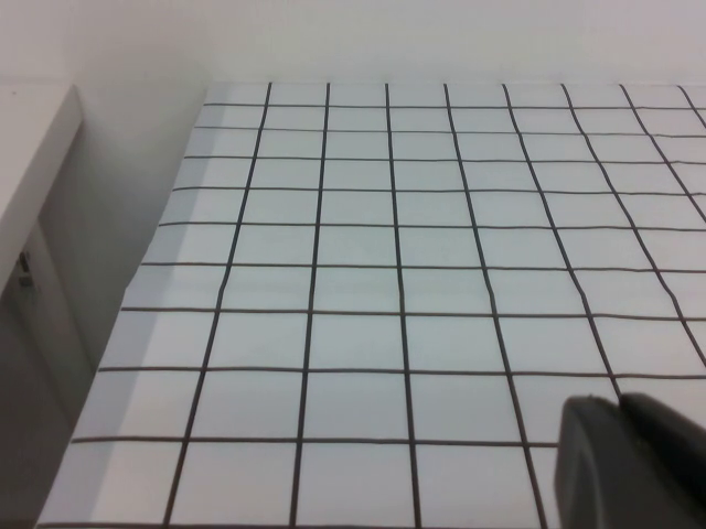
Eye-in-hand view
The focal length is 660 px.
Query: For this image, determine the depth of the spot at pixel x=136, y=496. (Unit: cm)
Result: 31.7 centimeters
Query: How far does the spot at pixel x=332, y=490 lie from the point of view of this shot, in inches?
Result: 12.8 inches
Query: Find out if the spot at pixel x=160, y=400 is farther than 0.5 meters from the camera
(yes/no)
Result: no
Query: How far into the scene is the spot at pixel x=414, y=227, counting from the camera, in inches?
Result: 19.5 inches
